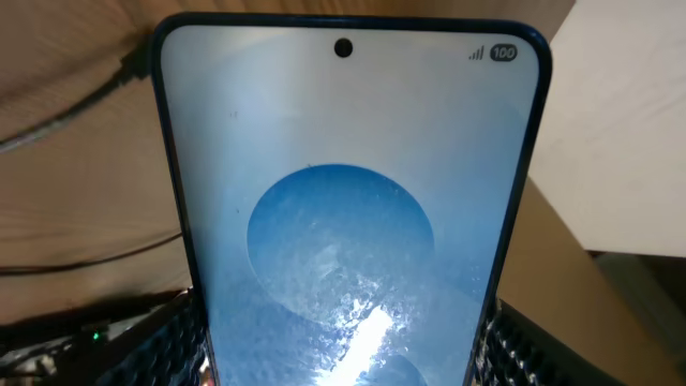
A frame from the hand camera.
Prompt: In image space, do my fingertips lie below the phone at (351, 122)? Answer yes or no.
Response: yes

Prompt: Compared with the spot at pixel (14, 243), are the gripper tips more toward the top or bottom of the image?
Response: bottom

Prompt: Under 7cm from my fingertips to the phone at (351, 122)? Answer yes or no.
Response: yes

